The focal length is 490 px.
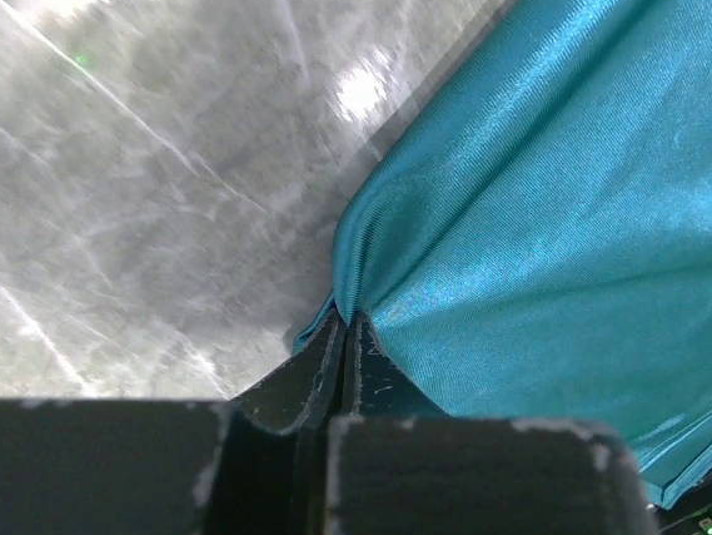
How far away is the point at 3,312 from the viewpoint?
132 mm

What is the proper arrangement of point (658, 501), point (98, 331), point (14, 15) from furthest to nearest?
point (658, 501) → point (98, 331) → point (14, 15)

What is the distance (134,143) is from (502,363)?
14.2cm

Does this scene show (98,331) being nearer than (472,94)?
No

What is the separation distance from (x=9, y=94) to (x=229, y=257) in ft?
0.195

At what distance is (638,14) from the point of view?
0.380 ft

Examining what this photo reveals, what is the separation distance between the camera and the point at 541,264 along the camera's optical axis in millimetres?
150

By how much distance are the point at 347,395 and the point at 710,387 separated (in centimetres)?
21.8

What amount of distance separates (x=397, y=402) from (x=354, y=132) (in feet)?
0.226

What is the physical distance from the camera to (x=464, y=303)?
0.153 meters

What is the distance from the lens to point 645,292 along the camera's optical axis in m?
0.176

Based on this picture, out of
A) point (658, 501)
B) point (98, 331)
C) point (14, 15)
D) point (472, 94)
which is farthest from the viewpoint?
point (658, 501)

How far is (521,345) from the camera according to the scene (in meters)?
0.179

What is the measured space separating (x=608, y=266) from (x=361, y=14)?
4.43 inches

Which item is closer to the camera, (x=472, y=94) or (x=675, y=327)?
(x=472, y=94)

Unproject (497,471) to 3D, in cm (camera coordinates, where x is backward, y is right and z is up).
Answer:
(-3.1, 0.9, -1.3)

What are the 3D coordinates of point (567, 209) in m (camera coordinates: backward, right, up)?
(-0.141, 0.062, 0.017)

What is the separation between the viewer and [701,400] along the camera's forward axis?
0.741 feet

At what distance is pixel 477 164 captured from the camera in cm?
12.6

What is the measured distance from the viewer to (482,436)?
0.106ft

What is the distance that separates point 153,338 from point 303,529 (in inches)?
3.79

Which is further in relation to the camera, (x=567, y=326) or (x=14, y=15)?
(x=567, y=326)

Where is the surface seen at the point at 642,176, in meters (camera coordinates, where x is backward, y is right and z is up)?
(-0.142, 0.086, 0.027)
